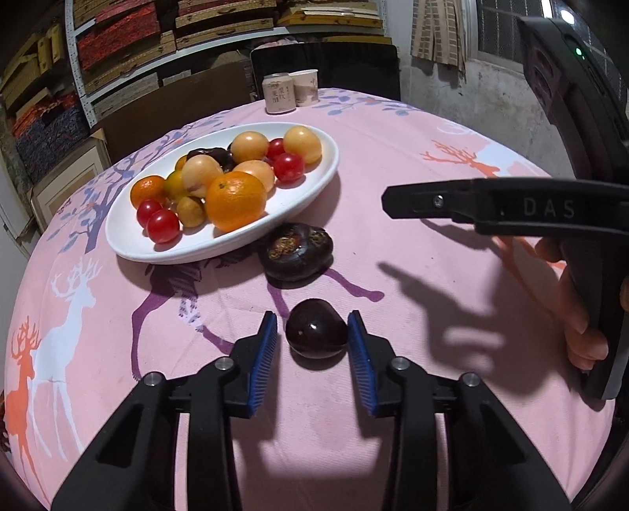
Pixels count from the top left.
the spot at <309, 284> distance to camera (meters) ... 0.16
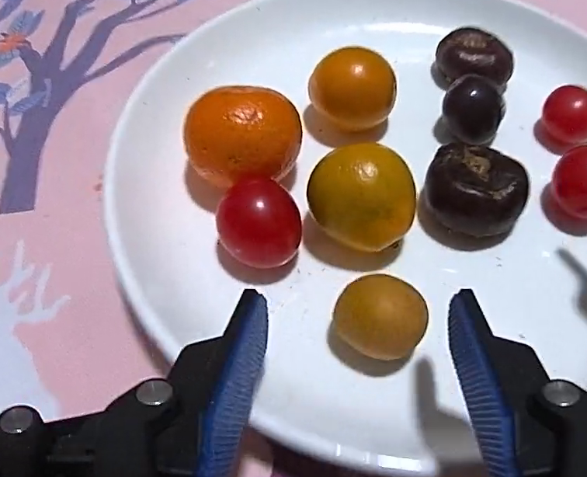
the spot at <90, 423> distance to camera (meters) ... 0.08
